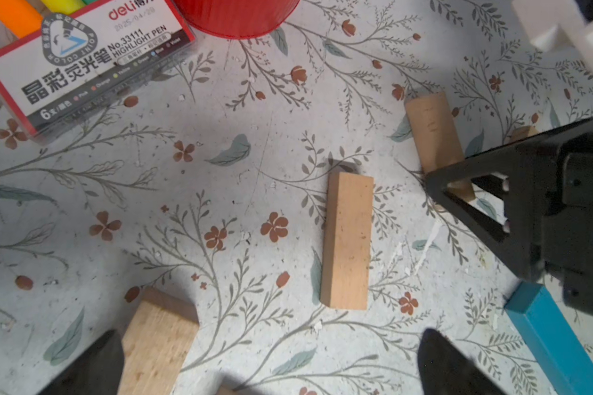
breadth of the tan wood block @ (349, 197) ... 28 millimeters
